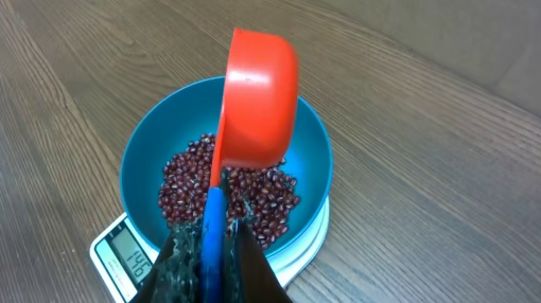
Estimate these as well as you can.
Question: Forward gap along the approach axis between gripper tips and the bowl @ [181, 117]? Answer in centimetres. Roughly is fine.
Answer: ~23 centimetres

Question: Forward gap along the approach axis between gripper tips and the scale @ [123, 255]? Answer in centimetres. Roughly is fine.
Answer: ~17 centimetres

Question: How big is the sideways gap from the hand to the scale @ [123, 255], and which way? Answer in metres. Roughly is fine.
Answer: 0.10 metres left

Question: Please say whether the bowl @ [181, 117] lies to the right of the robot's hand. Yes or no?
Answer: no

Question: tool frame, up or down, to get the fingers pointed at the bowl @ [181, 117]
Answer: down

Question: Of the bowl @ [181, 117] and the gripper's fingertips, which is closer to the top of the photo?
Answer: the bowl @ [181, 117]

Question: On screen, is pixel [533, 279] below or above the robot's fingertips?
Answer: below

